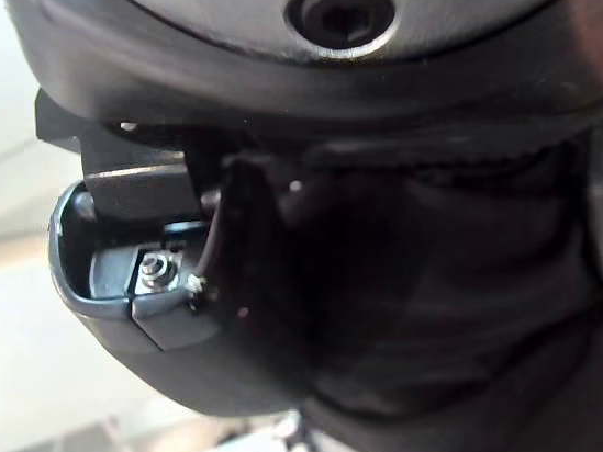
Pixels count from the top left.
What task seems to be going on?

Unclear; perhaps handling or inspecting a dark device

Which one is closer up, the spot at pixel (569, 233) or the spot at pixel (510, 130)? Tell me briefly.

The spot at pixel (510, 130) is closest.

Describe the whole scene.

Dark, smooth parts fill most of the close-up view, with a round recessed screw in a grey surface at the top. On the left, an open dark casing shows a small metal fastener inside. The background on the left is pale and blurry.

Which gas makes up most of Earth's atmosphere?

Nitrogen

What is the distance between the camera and the spot located at (448, 307)? Tell me briefly.

Maybe 9.9 cm.

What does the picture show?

It shows a close-up of dark mechanical parts, including an open casing with a small metal fastener inside, against a pale, blurry background.

